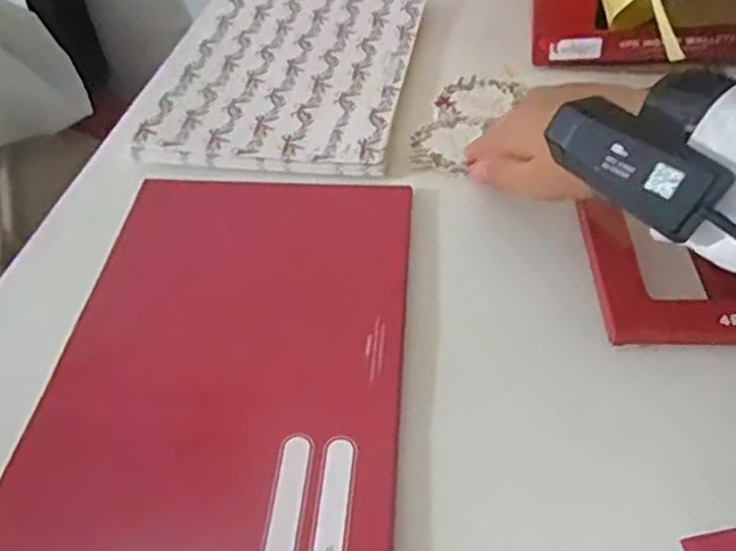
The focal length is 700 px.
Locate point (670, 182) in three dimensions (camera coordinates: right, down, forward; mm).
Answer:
(117, -36, 278)

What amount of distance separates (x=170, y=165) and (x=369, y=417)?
236mm

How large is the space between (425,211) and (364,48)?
20.1 cm

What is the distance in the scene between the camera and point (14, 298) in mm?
400

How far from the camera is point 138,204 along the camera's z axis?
44.5cm

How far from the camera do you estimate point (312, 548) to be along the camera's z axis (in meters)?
0.281

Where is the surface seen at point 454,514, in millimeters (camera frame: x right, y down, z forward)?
(37, 104, 304)

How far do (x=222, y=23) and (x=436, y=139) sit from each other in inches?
9.38

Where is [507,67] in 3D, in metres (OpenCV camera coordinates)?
(0.109, -0.162, 0.558)

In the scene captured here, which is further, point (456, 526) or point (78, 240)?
point (78, 240)

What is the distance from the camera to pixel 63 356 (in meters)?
0.369

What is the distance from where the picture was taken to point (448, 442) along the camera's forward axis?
0.327 meters

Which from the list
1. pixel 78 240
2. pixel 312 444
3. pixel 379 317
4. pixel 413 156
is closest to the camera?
pixel 312 444

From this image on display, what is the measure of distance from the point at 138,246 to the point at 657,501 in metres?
0.315

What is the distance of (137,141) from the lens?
0.475 meters

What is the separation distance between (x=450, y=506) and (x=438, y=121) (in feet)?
0.959

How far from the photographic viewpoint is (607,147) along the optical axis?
0.951 ft

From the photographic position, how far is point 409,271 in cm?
39.7

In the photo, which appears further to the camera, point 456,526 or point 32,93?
point 32,93

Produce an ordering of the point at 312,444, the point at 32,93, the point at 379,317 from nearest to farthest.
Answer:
the point at 312,444 → the point at 379,317 → the point at 32,93

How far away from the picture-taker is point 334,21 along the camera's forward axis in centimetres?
60.4

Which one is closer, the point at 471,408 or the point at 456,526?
the point at 456,526

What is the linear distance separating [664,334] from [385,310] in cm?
14.1
